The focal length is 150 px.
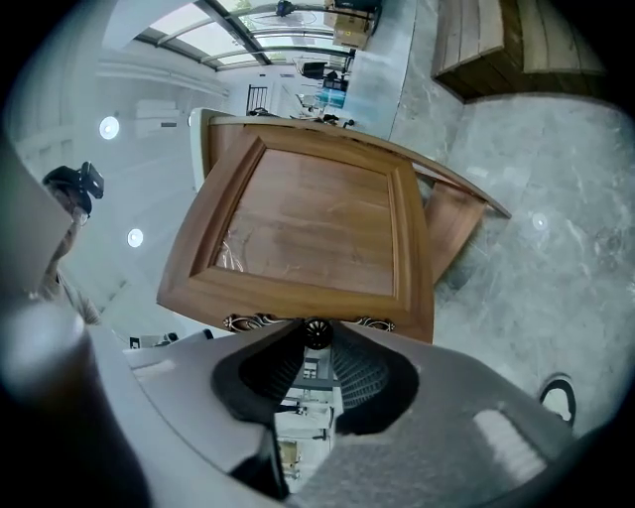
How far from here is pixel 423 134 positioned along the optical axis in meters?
0.454

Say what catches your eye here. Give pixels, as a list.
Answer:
- door handle [318, 333]
- door panel [318, 234]
